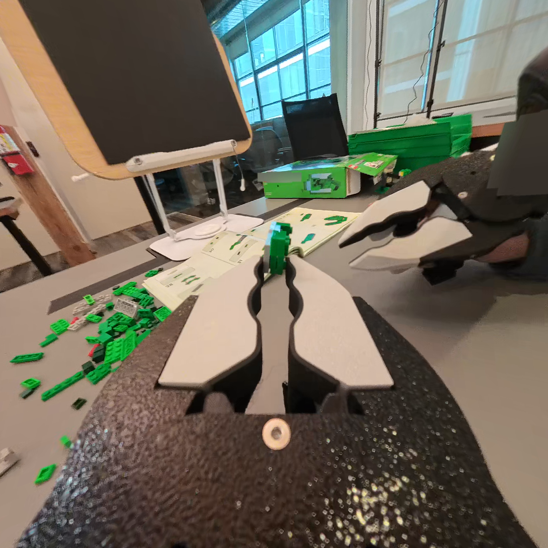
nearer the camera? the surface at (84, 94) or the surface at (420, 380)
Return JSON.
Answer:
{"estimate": "surface at (420, 380)"}
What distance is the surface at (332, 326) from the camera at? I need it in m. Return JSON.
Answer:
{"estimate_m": 0.08}
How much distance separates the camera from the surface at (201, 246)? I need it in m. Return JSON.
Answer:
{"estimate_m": 0.46}
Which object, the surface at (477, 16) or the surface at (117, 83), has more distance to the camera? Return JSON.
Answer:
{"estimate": "surface at (477, 16)"}
